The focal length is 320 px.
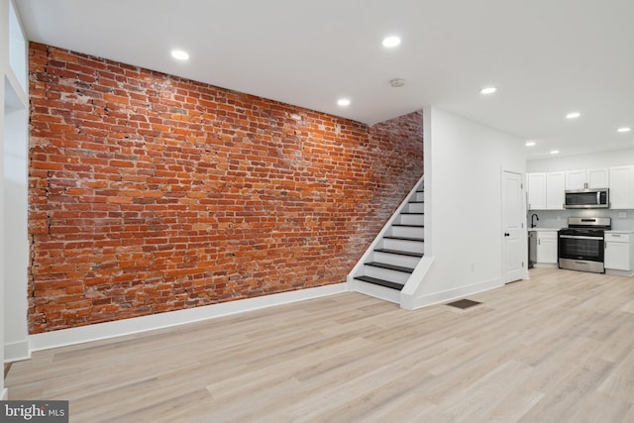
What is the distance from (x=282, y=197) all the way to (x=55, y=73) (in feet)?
8.52

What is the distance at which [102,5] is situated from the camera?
91.0 inches

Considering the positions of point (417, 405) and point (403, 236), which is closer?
point (417, 405)

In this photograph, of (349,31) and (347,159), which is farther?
(347,159)

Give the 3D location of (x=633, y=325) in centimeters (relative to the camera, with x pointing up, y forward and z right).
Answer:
(-125, 350, 348)

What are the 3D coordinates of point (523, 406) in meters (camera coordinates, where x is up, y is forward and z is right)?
(-1.25, 2.04, 1.32)

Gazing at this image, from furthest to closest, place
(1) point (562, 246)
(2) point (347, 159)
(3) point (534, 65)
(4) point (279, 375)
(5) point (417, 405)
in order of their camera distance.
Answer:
(1) point (562, 246) > (2) point (347, 159) > (3) point (534, 65) > (4) point (279, 375) > (5) point (417, 405)

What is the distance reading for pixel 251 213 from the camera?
13.1ft

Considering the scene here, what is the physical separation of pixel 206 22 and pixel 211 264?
244 centimetres

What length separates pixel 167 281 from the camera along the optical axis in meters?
3.40

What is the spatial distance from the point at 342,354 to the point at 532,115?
4363 mm

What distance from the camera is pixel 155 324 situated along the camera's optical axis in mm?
3322

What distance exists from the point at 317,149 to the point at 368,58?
5.72 ft

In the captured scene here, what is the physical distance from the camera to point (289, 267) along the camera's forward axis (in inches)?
171

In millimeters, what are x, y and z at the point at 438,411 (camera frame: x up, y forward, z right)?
(-1254, 1992, 761)

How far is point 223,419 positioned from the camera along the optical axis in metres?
1.92

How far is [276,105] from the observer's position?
424 cm

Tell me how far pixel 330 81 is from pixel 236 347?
2.95 meters

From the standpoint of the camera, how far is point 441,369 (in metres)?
2.53

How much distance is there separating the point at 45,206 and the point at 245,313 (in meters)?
2.26

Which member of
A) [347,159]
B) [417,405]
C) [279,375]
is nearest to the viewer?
[417,405]

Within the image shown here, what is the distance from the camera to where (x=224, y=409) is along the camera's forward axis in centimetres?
202
